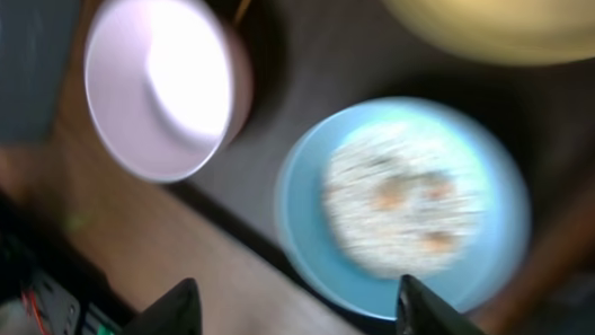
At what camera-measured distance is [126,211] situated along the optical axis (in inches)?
13.15

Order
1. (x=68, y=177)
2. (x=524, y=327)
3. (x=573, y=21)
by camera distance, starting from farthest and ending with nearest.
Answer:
(x=68, y=177)
(x=524, y=327)
(x=573, y=21)

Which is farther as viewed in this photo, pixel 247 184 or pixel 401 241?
pixel 247 184

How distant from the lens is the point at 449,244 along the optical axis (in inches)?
8.60

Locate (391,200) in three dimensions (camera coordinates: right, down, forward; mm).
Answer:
(58, 20, 228)

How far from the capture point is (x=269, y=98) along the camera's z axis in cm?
25.5

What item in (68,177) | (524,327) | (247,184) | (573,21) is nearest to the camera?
(573,21)

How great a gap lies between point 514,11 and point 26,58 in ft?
1.138

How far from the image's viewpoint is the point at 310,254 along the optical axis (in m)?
0.227

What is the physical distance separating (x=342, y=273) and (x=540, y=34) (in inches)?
6.73

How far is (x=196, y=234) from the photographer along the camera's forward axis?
308mm

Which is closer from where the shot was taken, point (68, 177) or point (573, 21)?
point (573, 21)

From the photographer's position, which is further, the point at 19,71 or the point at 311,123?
the point at 19,71

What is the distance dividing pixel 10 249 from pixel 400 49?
418mm

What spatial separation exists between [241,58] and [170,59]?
63 millimetres

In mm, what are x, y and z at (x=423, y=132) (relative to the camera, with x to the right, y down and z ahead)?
(69, -19, 202)

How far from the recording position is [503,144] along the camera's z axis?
0.678ft

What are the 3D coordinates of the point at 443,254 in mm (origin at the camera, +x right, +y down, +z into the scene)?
(88, 52, 220)

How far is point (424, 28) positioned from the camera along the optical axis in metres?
0.210

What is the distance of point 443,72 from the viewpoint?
211 millimetres

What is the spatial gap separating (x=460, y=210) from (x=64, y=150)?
0.351 metres

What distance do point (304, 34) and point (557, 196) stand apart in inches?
6.90

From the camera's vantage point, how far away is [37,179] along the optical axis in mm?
376
